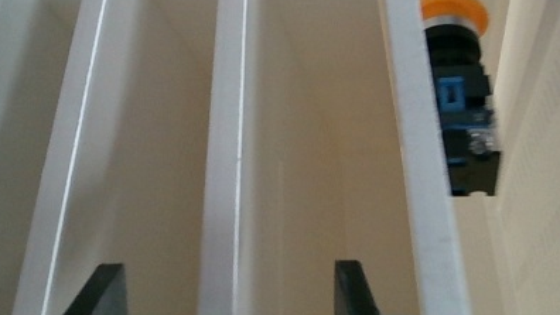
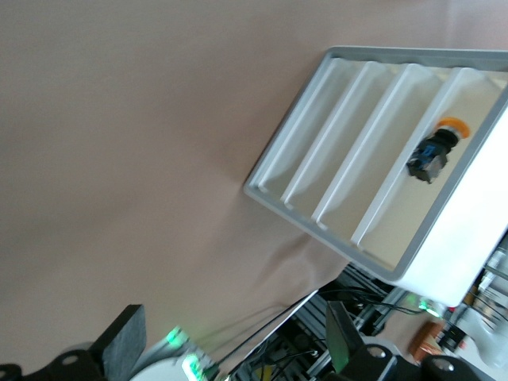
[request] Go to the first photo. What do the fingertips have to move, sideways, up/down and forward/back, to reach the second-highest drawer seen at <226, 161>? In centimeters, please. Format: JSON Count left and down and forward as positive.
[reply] {"left_cm": 0.3, "down_cm": -3.3, "forward_cm": 2.5}
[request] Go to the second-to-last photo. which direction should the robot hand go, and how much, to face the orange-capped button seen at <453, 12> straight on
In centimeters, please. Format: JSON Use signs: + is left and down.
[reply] {"left_cm": -8.7, "down_cm": -8.5}
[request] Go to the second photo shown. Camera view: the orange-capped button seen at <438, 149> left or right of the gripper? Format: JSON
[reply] {"answer": "right"}
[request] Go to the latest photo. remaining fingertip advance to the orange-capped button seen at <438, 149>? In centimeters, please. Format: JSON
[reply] {"answer_cm": 20.7}
